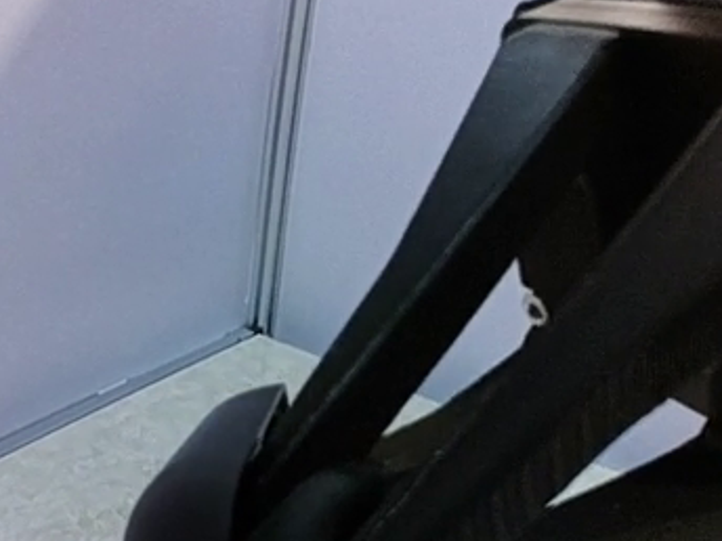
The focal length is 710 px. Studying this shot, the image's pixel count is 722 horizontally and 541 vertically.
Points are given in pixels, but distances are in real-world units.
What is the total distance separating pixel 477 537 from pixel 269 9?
0.867 meters

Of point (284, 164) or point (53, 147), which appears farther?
point (284, 164)

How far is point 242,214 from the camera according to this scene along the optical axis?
0.921m

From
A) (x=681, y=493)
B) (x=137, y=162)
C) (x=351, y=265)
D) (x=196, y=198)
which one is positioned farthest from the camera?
(x=351, y=265)

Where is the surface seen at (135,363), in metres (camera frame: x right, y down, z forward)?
(-0.263, 0.106, 0.800)

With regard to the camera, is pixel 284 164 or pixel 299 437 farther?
pixel 284 164

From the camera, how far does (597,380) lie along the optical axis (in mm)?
62

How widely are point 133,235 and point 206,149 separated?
5.62 inches

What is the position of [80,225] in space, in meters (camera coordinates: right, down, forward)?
(-0.277, -0.049, 0.675)

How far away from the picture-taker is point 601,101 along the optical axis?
0.093m

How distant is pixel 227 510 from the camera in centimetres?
6.5

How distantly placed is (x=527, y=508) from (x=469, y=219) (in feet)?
0.114

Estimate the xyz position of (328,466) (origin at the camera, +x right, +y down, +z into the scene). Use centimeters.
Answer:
(-0.4, 2.3, 8.0)

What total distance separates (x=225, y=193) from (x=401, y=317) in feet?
2.694

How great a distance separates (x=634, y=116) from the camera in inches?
3.87

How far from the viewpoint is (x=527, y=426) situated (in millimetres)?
64

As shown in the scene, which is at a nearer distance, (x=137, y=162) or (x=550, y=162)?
(x=550, y=162)

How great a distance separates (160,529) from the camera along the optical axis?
0.063 m

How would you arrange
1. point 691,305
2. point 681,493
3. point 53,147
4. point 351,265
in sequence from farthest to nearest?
point 351,265 → point 53,147 → point 681,493 → point 691,305

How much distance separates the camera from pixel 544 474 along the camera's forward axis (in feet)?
0.208

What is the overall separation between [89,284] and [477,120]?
679mm

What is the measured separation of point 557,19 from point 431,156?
0.754m

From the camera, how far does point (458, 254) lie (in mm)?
83
